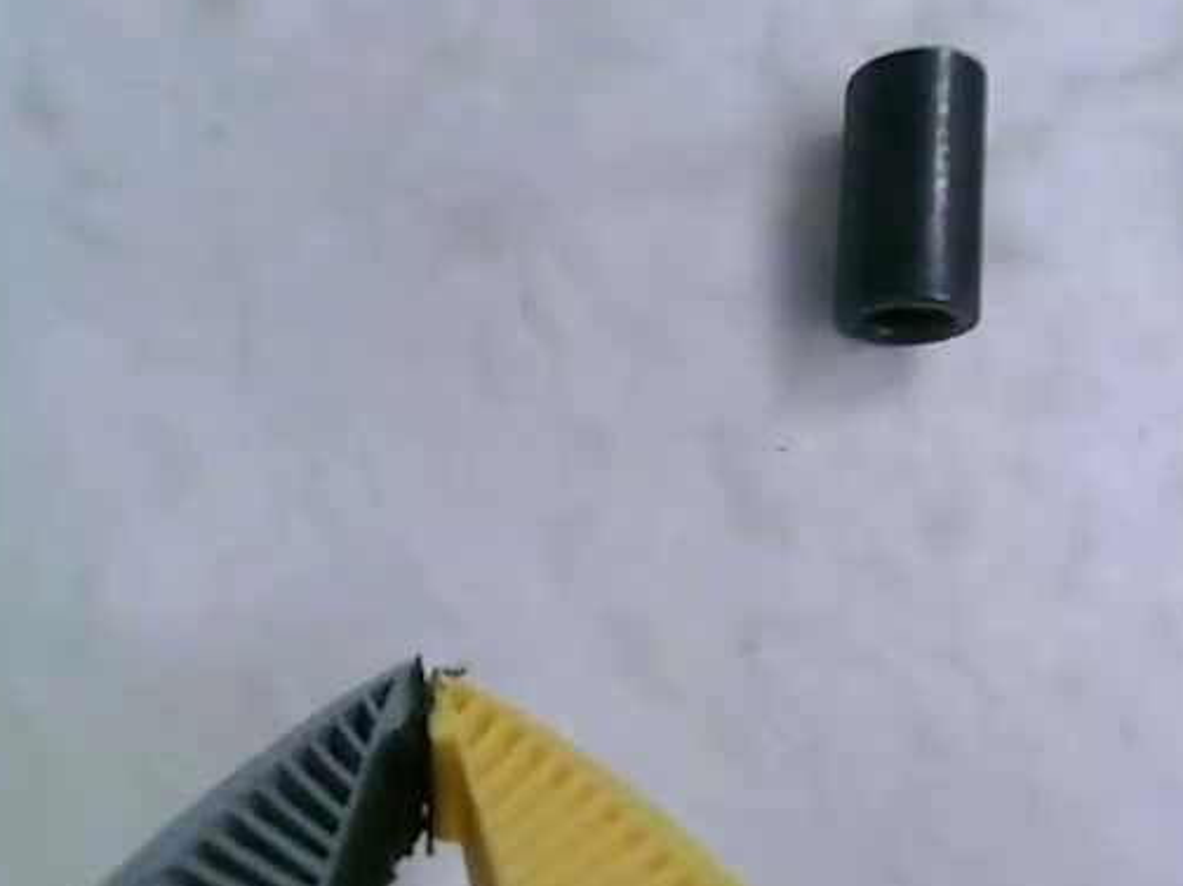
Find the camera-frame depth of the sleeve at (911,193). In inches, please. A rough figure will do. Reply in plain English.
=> Relative to the camera, the sleeve at (911,193) sits at a depth of 5 in.
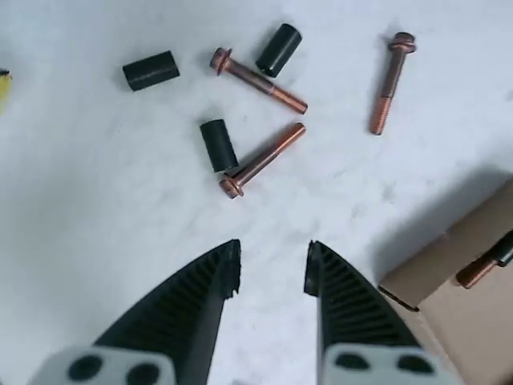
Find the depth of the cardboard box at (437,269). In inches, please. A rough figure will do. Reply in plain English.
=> Relative to the camera, the cardboard box at (437,269) sits at a depth of 10 in.
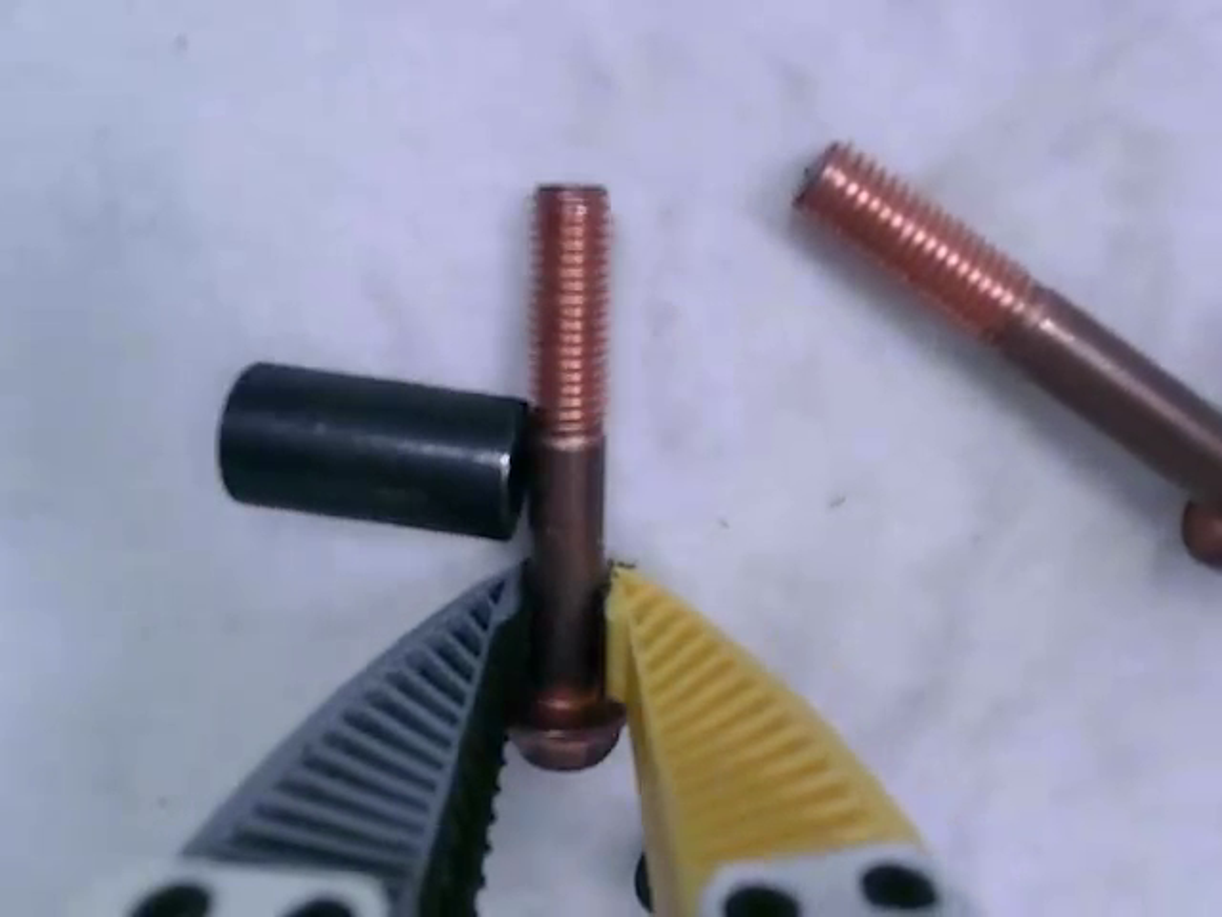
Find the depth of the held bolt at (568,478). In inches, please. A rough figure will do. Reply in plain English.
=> Relative to the camera, the held bolt at (568,478) sits at a depth of 4 in.
